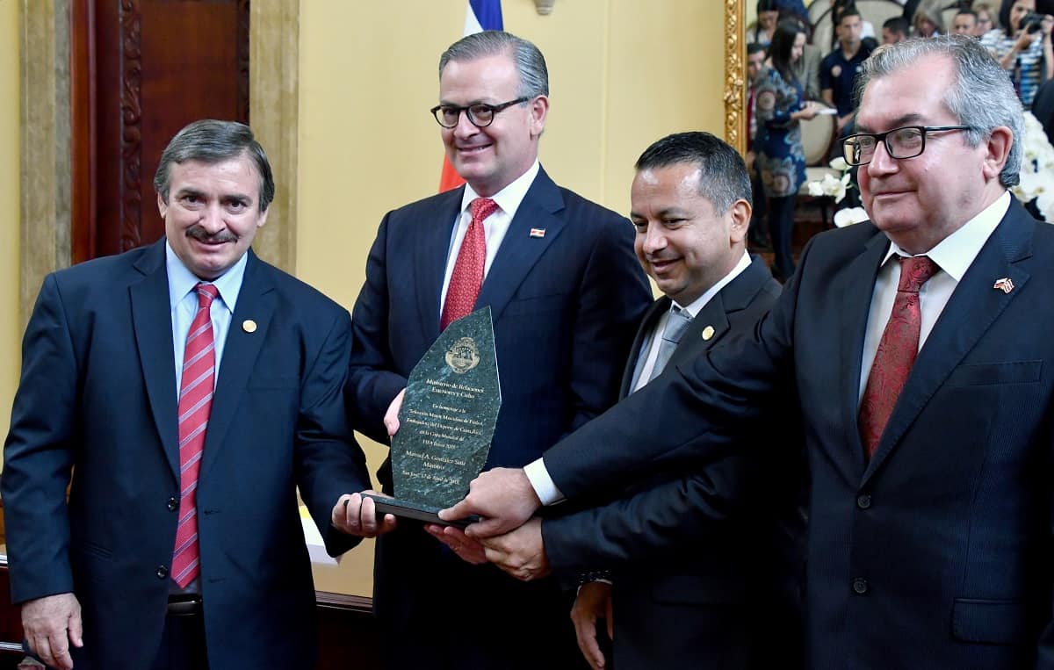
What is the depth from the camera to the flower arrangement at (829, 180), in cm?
320.3
